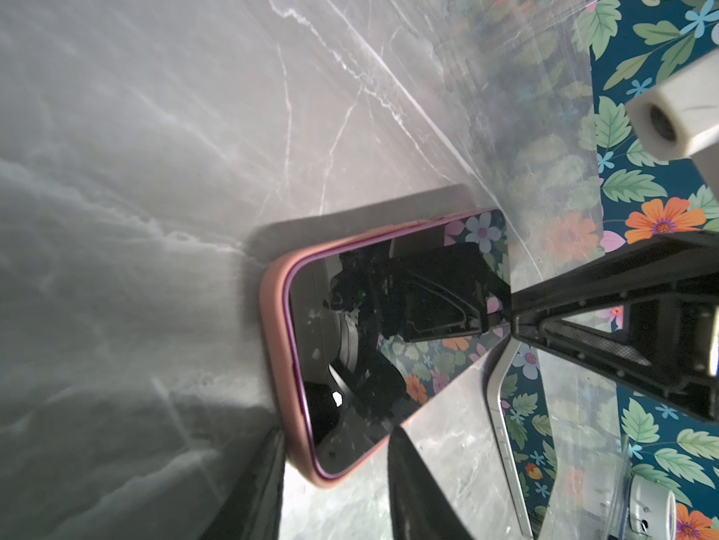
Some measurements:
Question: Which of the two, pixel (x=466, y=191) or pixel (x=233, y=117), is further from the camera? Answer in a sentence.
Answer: Pixel (x=466, y=191) is farther.

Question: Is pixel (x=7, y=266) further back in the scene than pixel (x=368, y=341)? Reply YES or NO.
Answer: NO

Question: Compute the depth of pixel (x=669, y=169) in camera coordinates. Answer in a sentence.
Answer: It's 50.4cm away.

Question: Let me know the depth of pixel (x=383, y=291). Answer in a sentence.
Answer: Its depth is about 11.5cm.

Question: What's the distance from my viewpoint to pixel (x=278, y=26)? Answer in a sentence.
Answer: Its depth is about 10.2cm.

